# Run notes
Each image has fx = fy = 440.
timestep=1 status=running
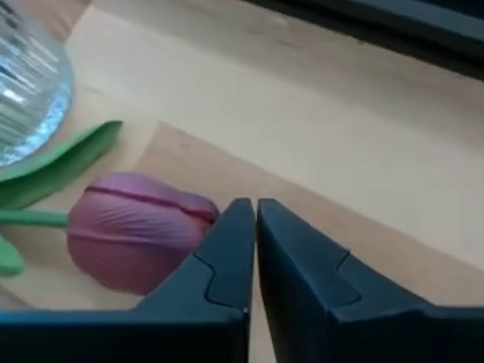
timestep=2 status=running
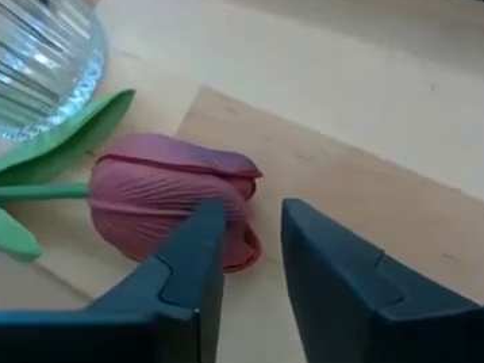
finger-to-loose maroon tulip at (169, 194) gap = 2.5 cm.
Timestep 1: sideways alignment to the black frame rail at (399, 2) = Right by 4.2 cm.
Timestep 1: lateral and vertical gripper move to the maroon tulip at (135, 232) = Left by 3.3 cm; down by 0.8 cm.
